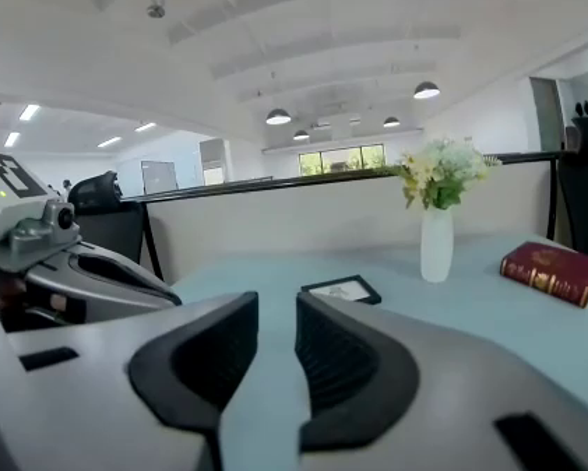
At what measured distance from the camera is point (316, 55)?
3174mm

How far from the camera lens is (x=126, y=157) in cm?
464.1

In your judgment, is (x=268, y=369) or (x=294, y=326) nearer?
(x=268, y=369)

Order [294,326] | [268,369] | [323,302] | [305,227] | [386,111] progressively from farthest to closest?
[386,111]
[305,227]
[294,326]
[268,369]
[323,302]

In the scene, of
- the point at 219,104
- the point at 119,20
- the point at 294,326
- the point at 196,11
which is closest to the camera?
the point at 294,326

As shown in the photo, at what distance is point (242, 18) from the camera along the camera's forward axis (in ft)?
6.940

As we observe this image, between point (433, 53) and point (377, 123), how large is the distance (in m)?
2.392

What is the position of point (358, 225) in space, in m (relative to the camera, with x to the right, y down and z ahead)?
(0.217, -0.029, 0.705)

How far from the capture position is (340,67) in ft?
11.959

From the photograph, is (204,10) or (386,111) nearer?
(204,10)

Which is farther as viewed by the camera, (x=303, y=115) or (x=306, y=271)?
(x=303, y=115)

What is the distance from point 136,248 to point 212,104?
444.6cm

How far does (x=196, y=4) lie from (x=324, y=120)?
13.946ft

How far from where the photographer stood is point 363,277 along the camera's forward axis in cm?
54.7

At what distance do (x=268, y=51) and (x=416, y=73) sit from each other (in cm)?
352.1

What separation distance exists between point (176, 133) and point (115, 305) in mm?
5916

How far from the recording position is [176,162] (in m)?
4.763

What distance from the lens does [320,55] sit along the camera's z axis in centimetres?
319.1

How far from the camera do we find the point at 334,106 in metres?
4.993

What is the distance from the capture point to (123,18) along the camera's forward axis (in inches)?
52.73

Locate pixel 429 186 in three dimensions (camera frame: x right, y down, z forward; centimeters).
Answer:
(25.0, -8.0, 34.6)

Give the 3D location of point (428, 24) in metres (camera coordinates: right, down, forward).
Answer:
(2.523, -3.515, 2.208)

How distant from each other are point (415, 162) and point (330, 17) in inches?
151.41
